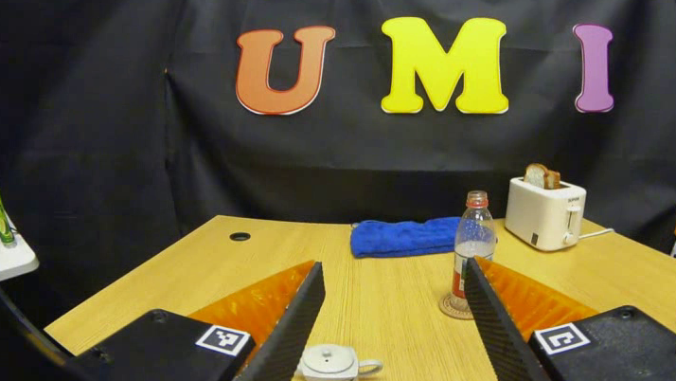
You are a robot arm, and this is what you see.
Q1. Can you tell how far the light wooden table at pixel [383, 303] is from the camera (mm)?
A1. 472 mm.

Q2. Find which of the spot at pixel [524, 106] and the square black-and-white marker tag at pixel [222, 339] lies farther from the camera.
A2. The spot at pixel [524, 106].

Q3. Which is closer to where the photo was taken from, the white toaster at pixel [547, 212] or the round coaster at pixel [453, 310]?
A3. The round coaster.

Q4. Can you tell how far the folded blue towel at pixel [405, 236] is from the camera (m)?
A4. 0.669 m.

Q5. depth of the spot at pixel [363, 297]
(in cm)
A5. 49.6 cm.

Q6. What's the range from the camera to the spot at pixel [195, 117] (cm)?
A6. 84.7 cm.

